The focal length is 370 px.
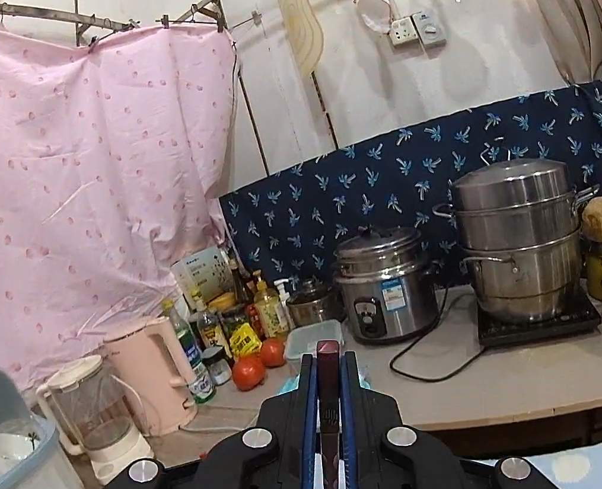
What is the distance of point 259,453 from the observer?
6.9cm

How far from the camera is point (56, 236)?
753 millimetres

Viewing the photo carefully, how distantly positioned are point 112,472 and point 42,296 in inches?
16.78

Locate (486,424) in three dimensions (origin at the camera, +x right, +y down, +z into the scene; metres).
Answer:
(0.306, 0.297, 0.501)

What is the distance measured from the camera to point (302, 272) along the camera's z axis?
1.325 metres

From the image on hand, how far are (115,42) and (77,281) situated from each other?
0.786 m

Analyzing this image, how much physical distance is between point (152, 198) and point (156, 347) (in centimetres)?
54.7

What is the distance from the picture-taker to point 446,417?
0.545 m

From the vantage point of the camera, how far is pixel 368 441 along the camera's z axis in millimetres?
74

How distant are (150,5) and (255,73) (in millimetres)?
653

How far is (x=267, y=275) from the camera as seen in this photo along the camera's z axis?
1369mm

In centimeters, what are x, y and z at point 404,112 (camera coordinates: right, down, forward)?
(33.1, -43.8, 111.7)

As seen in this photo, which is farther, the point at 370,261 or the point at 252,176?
the point at 252,176

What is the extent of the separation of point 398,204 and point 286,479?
1.076m

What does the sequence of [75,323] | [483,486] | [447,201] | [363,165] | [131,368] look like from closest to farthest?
[483,486]
[131,368]
[75,323]
[447,201]
[363,165]

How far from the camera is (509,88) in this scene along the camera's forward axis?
956 millimetres

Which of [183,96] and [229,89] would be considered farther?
[229,89]

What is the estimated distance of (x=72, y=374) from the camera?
0.577 m

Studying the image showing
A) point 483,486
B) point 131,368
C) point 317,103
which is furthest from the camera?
point 317,103

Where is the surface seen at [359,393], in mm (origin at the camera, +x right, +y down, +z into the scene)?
(16, 41, 94)

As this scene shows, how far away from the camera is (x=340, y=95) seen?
1.191 m

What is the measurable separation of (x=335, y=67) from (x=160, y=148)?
2.116 feet

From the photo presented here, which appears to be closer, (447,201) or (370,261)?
(370,261)
